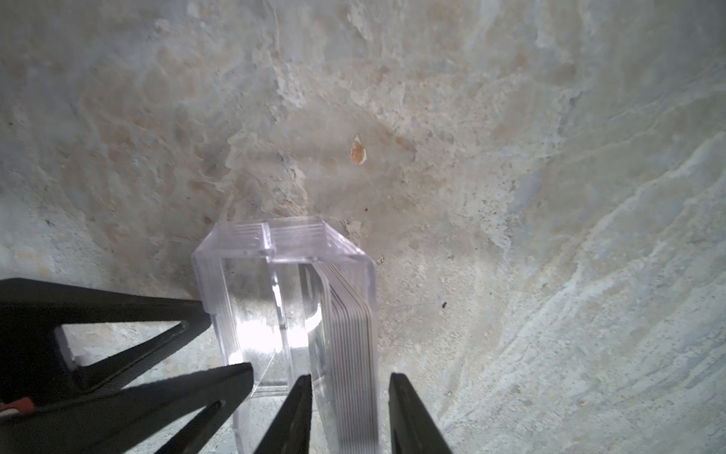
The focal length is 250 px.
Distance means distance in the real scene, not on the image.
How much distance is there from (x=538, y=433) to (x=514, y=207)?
148 millimetres

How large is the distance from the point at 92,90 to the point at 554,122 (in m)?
0.225

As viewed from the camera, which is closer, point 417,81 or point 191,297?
point 417,81

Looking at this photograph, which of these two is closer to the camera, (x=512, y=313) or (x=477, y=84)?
(x=477, y=84)

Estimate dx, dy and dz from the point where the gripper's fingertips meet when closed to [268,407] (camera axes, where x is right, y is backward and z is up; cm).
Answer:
(-5.3, -7.5, -5.0)

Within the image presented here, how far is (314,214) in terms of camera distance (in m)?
0.137

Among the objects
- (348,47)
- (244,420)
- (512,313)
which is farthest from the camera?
(244,420)

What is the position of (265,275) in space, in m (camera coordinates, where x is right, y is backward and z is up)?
(-0.048, -0.146, -0.017)

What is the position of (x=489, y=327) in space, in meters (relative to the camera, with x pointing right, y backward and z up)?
(0.083, -0.152, -0.046)

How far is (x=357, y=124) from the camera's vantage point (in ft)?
0.411

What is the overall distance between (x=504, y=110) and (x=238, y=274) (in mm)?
159

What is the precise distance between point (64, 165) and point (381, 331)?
19.1cm

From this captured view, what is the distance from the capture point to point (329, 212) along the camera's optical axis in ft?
0.448

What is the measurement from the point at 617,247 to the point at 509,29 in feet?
0.393

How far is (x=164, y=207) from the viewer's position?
138mm

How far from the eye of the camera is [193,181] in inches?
5.27

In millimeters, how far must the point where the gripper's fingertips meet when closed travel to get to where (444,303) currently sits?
80

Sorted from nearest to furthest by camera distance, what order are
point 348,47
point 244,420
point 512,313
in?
point 348,47, point 512,313, point 244,420

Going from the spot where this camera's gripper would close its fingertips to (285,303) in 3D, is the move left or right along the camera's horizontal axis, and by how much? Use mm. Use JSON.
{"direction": "left", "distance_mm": 37}

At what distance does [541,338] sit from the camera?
15.3 centimetres

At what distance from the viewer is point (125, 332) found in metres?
0.158

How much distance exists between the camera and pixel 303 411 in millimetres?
79

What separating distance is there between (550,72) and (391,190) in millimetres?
87

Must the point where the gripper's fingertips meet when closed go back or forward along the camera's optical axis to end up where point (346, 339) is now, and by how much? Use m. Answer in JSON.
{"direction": "back", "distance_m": 0.017}

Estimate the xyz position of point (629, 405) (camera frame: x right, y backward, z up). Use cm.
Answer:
(18.1, -16.4, -9.6)

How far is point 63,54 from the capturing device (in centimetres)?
12.1
